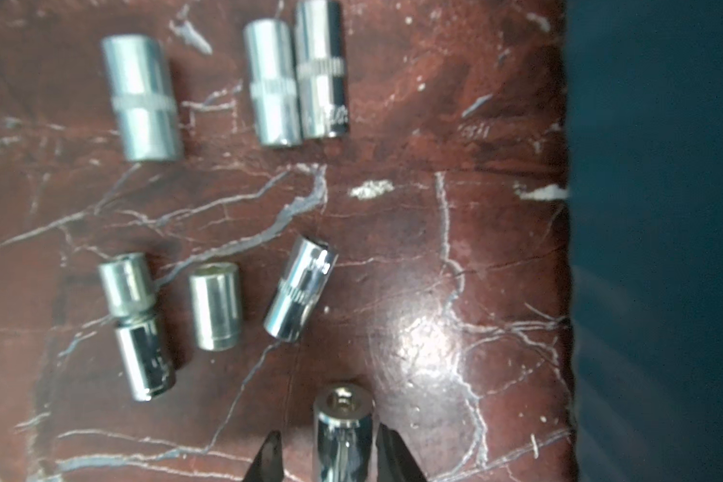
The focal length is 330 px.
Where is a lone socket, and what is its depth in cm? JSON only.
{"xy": [344, 454], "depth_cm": 8.7}
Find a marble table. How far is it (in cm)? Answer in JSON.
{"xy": [422, 272], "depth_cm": 9.5}
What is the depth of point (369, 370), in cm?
10.1
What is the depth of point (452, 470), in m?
0.11
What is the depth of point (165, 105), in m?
0.07
